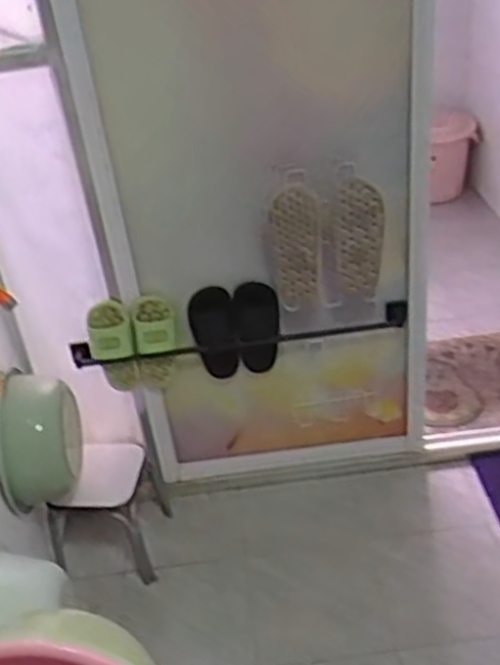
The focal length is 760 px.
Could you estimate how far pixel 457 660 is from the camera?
5.371 ft

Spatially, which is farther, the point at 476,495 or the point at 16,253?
the point at 476,495

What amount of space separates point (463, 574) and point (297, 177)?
38.71 inches

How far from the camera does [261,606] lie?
5.874ft

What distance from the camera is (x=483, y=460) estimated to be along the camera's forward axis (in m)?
2.027

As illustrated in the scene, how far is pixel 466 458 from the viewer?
6.699 ft

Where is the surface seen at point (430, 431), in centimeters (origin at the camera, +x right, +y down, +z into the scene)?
(51.2, 28.1, 216.5)

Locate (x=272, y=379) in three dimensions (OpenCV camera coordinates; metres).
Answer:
(0.055, 0.115, 1.865)

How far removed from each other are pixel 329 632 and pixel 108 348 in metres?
0.846

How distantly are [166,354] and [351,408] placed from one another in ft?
1.606

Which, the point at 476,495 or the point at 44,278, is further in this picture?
the point at 476,495

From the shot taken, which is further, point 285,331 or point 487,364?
point 487,364

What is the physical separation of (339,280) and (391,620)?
30.07 inches

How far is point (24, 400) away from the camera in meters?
1.637

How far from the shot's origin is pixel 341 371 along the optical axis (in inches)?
72.86

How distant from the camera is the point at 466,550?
5.909ft

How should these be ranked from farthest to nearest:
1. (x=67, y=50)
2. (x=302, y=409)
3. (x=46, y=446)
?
(x=302, y=409), (x=46, y=446), (x=67, y=50)

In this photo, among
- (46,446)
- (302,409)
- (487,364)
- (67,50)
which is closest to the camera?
(67,50)

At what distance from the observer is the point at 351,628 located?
5.911 feet

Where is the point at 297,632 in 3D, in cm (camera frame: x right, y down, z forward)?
(11.0, 70.7, 179.4)

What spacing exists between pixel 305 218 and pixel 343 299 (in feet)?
0.770

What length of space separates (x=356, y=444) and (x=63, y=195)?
98.7 centimetres

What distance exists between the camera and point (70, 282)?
174.2 centimetres
